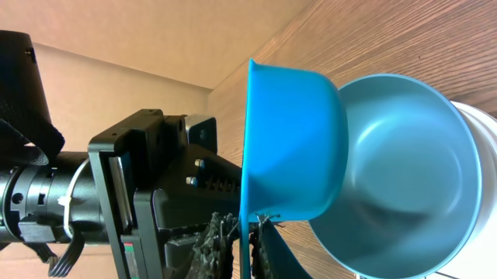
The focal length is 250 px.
Is the scoop near x=290, y=139 at a distance of less than 0.9 inches from the tips of the gripper fingers? (yes/no)
no
What's the camera's distance to the scale near x=485, y=132? Tell me briefly.
Close to 7.8 inches.
how much further does the gripper need to advance to be level with the bowl near x=411, y=171
Tell me briefly.
It's 5.4 inches.
